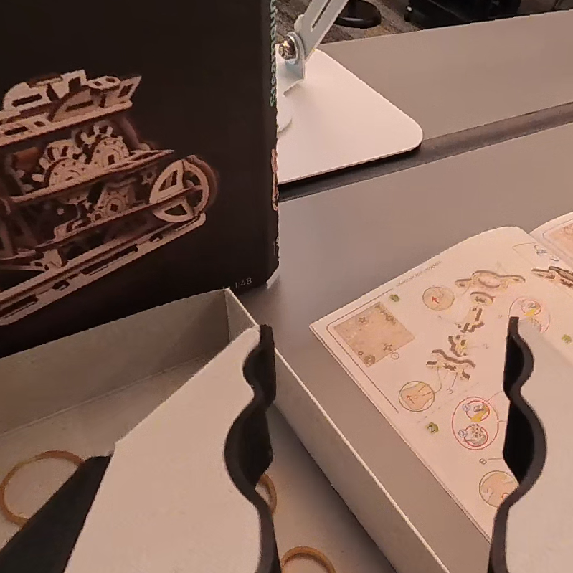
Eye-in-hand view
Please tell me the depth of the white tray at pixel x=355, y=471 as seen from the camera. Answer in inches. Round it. 7
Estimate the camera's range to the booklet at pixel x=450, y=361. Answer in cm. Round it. 24
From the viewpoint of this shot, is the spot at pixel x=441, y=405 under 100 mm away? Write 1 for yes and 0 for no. 0
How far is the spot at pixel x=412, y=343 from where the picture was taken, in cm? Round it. 25
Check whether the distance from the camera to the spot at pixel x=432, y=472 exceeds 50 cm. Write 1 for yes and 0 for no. 0
